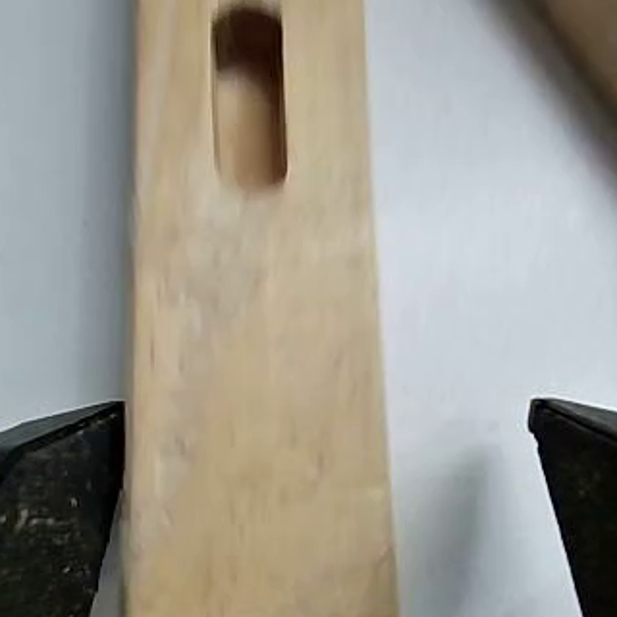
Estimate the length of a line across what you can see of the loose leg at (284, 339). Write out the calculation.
Physical size: about 3.6 cm
Endpoints: (134, 339), (378, 339)
Apparent size = 378 - 134 = 244 px
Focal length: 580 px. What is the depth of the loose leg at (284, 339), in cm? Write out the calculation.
Distance = focal length * physical size / apparent size = 580 * 3.6 / 244 = 8.6 cm
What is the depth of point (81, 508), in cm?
8.1
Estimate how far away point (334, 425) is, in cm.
8.3
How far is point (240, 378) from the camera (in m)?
0.084
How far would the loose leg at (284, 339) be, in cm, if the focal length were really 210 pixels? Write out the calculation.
Distance = focal length * physical size / apparent size = 210 * 3.6 / 244 = 3.1 cm
